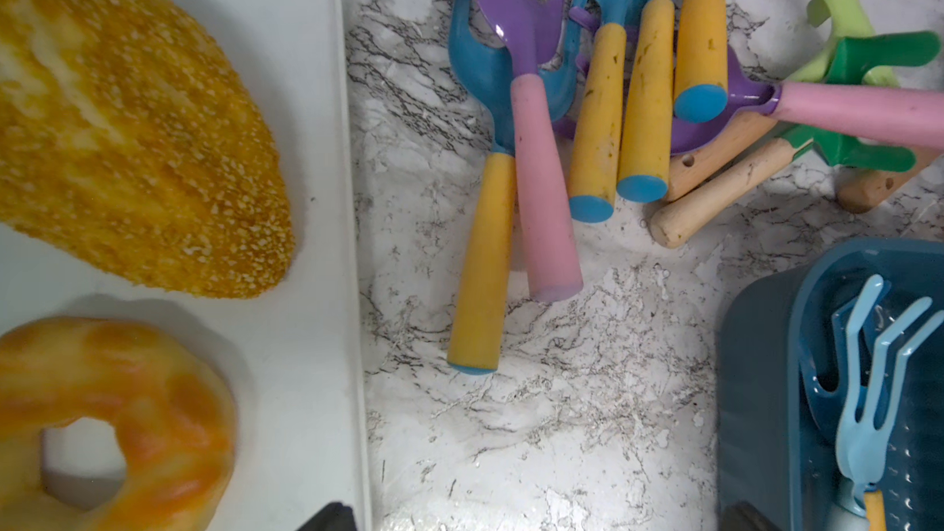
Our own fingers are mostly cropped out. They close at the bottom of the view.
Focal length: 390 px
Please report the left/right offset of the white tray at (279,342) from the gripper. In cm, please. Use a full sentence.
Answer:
The TCP must translate sideways to align with the white tray at (279,342), by 11.7 centimetres left.
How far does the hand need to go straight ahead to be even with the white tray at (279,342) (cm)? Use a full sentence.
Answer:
Counting only the direction the gripper points, the white tray at (279,342) is ahead of the jaw tips by 9.1 centimetres.
